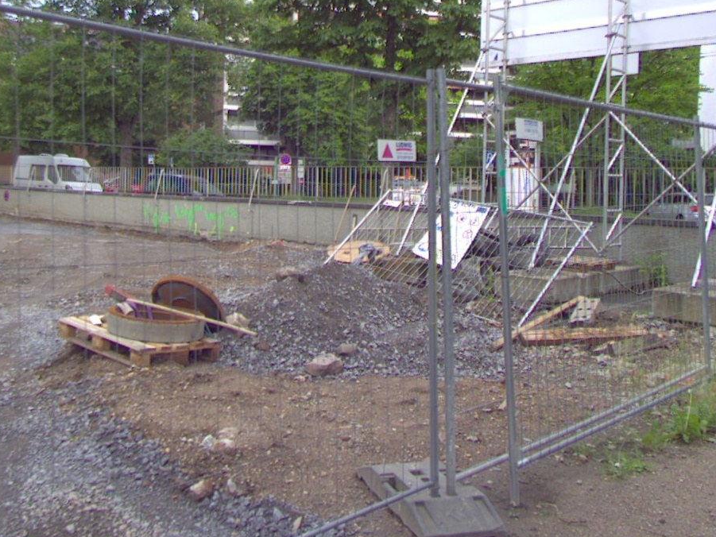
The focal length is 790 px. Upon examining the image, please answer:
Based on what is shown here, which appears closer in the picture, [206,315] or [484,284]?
[206,315]

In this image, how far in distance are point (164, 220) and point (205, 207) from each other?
190 centimetres

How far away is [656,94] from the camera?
32119 millimetres

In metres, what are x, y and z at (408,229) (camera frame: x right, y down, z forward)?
(0.94, -0.74, 15.49)

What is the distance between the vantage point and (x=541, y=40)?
13073 millimetres

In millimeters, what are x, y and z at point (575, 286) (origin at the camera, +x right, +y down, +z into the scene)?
(2695, 190, 10482)

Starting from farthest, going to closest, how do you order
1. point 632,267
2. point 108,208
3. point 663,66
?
point 663,66
point 108,208
point 632,267

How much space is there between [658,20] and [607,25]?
29.7 inches

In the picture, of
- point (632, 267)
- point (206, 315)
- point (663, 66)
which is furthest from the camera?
point (663, 66)

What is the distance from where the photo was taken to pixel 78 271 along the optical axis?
12567mm

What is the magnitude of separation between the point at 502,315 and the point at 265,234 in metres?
9.24

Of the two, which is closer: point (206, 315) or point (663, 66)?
point (206, 315)

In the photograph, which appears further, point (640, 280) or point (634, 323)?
point (640, 280)

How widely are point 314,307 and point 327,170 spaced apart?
5148 cm

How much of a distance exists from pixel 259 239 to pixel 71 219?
363 inches

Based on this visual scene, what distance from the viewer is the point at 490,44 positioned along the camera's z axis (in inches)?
518

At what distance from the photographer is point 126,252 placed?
1585 cm

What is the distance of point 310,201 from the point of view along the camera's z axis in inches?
1911

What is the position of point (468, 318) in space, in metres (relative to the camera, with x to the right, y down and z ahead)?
(1.12, 0.48, 8.52)

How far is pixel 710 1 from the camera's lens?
37.5 ft

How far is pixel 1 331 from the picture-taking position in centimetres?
729

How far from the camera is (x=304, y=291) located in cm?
733

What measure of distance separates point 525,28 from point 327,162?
44699 mm
